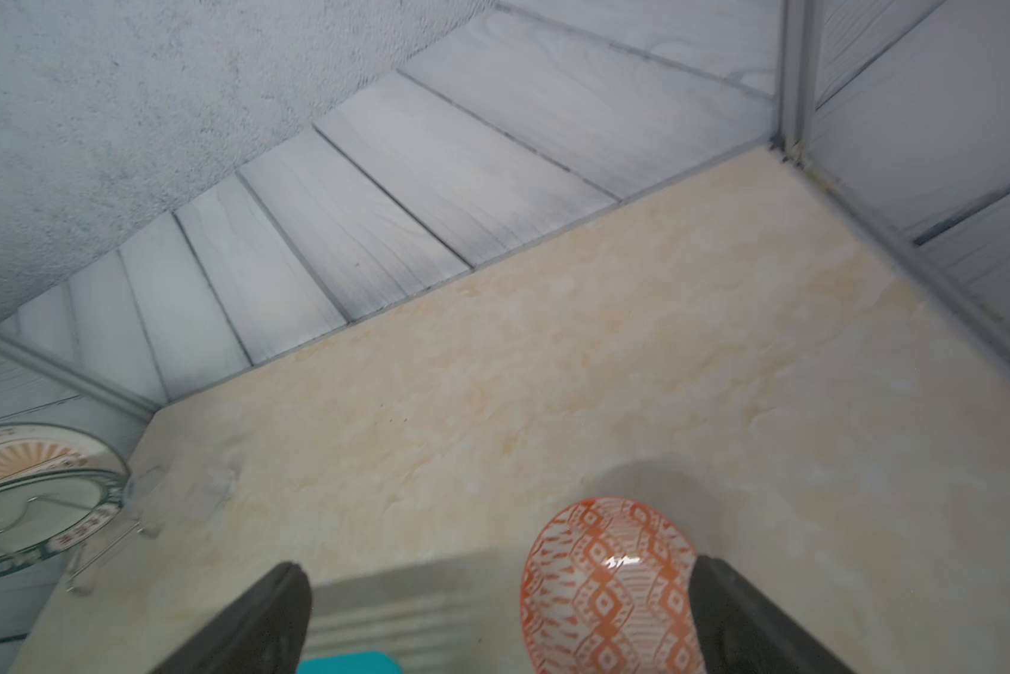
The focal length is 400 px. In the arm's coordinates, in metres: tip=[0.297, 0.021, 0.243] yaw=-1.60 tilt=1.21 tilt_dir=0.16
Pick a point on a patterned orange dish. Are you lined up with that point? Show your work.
Patterned orange dish: pixel (606, 615)
Going straight down, the gripper lands at: (657, 652)
Error right in the image ≈ -0.029 m
Error up in the image ≈ 0.019 m
Image right, in the arm's axes = (cos(yaw), sin(yaw)) = (cos(-1.60), sin(-1.60)) = (-0.029, -1.000)
Image up, in the arm's axes = (-sin(yaw), cos(yaw)) = (1.000, -0.029)
Move = error right × image right + error up × image up = -0.029 × (-0.029, -1.000) + 0.019 × (1.000, -0.029) = (0.020, 0.028) m
New position = tip + move = (0.297, 0.021) + (0.020, 0.028) = (0.317, 0.049) m
Length of the move = √(0.020² + 0.028²) = 0.034 m
Lined up (within 0.02 m)? 0.034 ≥ 0.02, so no
